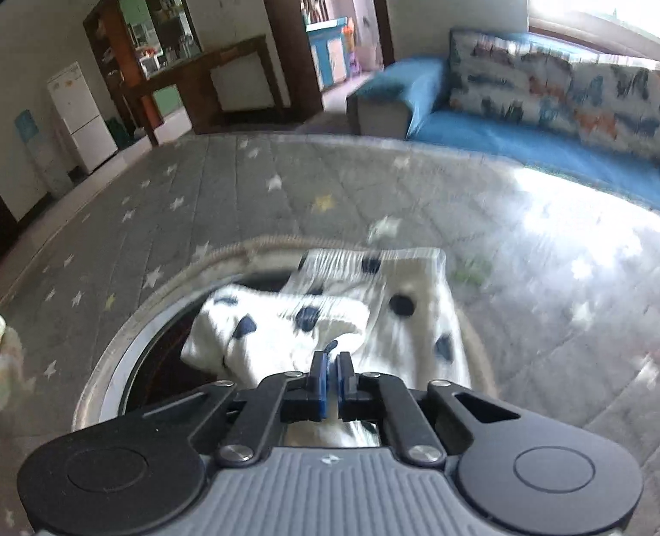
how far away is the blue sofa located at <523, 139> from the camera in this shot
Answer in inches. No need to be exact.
Roughly 38 inches.

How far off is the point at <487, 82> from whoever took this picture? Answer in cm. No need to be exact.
About 112 centimeters.

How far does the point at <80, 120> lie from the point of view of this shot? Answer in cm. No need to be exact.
The point at <80, 120> sits about 265 centimeters away.

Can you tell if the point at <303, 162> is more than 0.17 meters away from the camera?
yes

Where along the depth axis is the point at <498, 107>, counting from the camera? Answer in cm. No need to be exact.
Roughly 110 centimeters.

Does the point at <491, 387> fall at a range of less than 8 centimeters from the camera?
no

